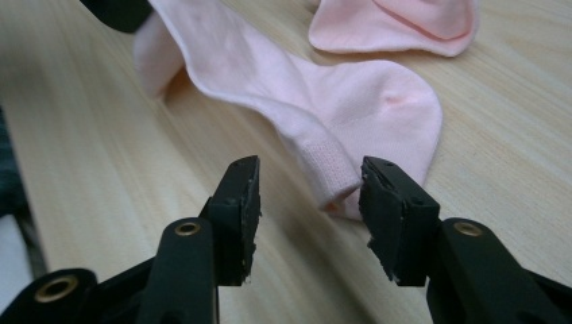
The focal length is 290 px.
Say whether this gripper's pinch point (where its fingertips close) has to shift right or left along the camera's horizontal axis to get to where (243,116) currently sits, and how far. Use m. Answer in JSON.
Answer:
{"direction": "left", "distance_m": 0.031}

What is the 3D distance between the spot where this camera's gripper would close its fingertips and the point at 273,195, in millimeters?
25

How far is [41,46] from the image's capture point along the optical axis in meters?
0.208

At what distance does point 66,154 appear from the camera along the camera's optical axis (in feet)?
0.521

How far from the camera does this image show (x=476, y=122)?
132 millimetres

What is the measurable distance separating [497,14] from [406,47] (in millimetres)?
61

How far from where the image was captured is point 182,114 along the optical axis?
0.160m

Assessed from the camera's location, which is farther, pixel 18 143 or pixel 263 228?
pixel 18 143

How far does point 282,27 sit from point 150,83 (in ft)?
0.279

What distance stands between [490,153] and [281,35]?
0.127 metres

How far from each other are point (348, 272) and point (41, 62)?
0.780 feet

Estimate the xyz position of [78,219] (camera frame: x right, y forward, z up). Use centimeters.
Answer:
(-9.9, 14.0, -2.8)

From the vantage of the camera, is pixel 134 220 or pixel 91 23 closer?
pixel 134 220

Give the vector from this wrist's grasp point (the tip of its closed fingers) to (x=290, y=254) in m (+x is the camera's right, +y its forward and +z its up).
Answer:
(-0.007, 0.006, -0.031)

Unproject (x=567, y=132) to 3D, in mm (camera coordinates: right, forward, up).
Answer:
(120, 124, 12)

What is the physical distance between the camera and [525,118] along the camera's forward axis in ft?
0.426

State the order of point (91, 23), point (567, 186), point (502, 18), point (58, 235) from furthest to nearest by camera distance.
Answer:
point (91, 23) > point (502, 18) > point (58, 235) > point (567, 186)

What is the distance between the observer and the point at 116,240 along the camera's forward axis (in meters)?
0.132

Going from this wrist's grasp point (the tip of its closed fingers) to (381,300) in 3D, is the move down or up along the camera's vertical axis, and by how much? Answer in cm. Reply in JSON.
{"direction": "down", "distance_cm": 4.4}

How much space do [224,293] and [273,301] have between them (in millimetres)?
20

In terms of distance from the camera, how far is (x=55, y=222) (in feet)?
0.462

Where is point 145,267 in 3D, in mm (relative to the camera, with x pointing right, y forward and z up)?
(-30, 63, -23)

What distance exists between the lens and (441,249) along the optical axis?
62 mm

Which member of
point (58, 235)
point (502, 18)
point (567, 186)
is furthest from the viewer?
point (502, 18)

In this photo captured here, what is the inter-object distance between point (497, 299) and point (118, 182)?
0.154 m

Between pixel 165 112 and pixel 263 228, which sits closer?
pixel 263 228

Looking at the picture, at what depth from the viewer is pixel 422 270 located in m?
0.068
